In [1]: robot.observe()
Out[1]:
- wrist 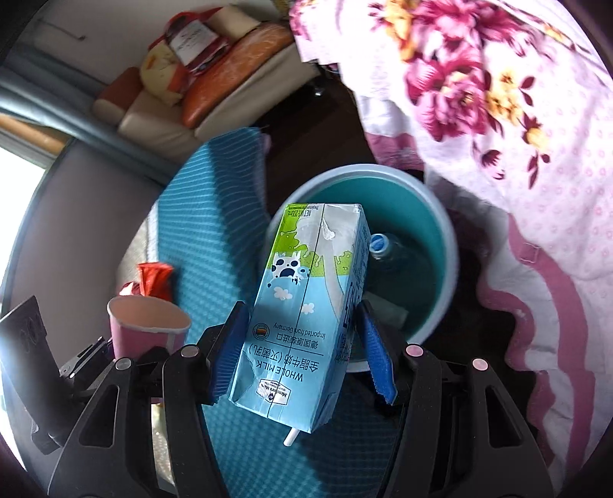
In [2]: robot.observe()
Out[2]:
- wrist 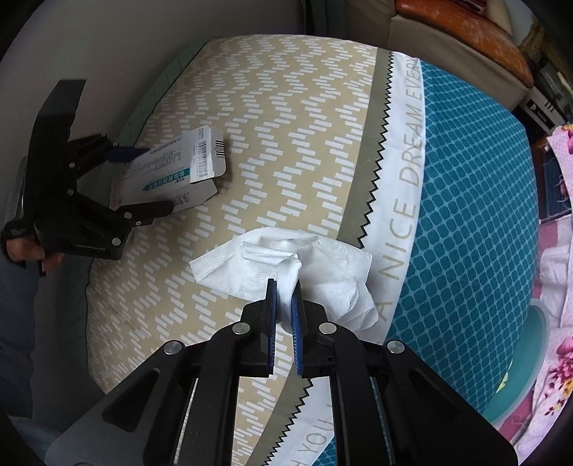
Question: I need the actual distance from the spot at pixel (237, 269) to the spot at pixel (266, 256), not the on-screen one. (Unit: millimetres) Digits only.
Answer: 24

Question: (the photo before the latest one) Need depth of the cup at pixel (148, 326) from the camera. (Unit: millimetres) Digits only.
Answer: 137

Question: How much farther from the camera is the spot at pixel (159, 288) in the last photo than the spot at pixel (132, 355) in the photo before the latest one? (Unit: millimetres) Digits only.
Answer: 49

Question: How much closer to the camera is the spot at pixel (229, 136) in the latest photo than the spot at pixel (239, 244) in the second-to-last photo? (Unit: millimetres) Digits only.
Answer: 91

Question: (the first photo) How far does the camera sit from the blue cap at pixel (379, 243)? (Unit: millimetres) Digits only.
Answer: 329

